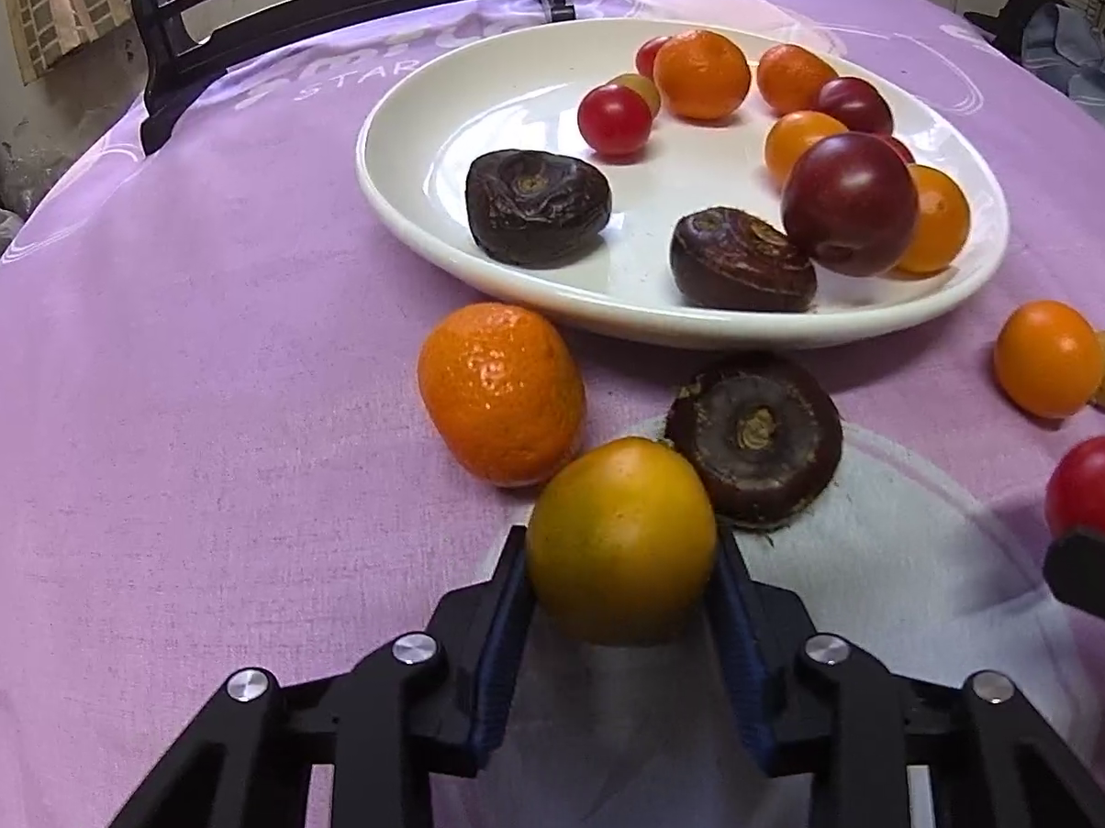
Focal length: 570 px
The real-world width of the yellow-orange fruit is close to 35 mm.
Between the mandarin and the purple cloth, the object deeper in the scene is the purple cloth.
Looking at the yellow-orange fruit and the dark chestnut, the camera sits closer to the yellow-orange fruit.
